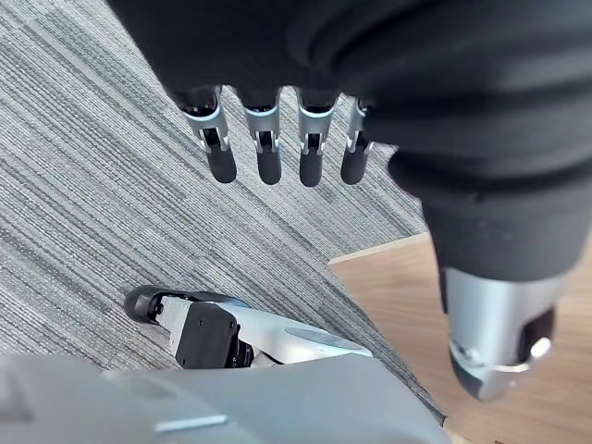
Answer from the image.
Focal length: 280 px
1. Estimate depth: the spot at pixel (180,147).
(A) 50.7 cm
(B) 75.7 cm
(C) 34.0 cm
A
2. Is the camera more than 35 cm away from the spot at pixel (350,163)?
(A) Yes
(B) No
B
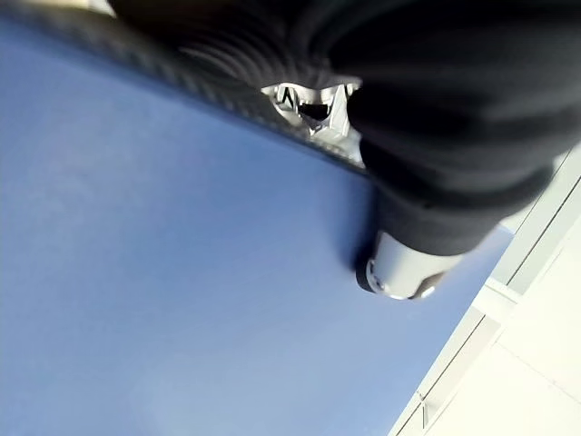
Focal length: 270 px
3. Estimate depth: the spot at pixel (368,207).
(A) 7.4 cm
(B) 11.9 cm
(C) 4.6 cm
(D) 2.8 cm
B
4. Is the camera more than 3.6 cm away from the spot at pixel (411,226)?
(A) Yes
(B) No
A
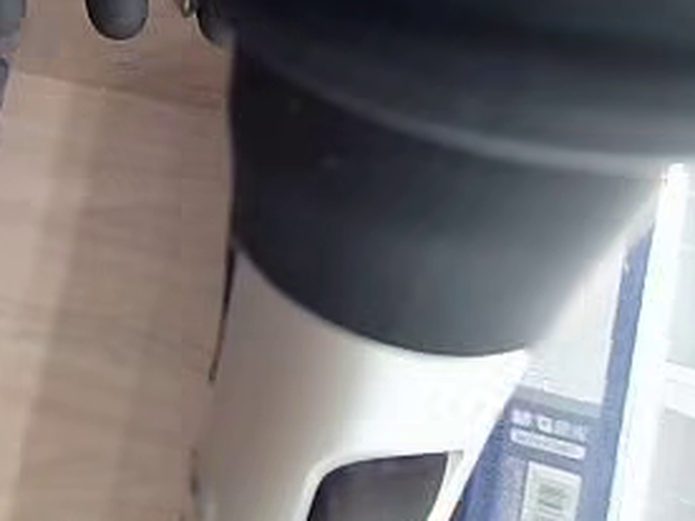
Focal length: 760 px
5. Estimate depth: the spot at pixel (185,424).
(A) 59.7 cm
(B) 29.9 cm
A
6. Is the camera more than 14 cm away from the spot at pixel (514,167)?
(A) Yes
(B) No
B
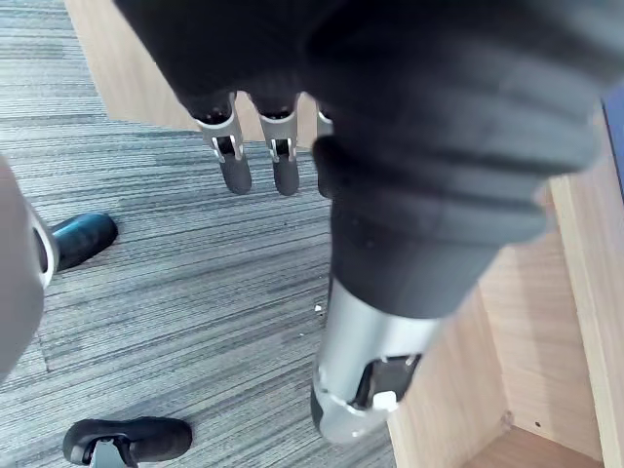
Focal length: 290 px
7. Estimate depth: the spot at pixel (514,255).
(A) 145.6 cm
(B) 71.0 cm
(C) 298.3 cm
B
8. Is the camera more than 7 cm away from the spot at pixel (415,192)?
(A) Yes
(B) No
B
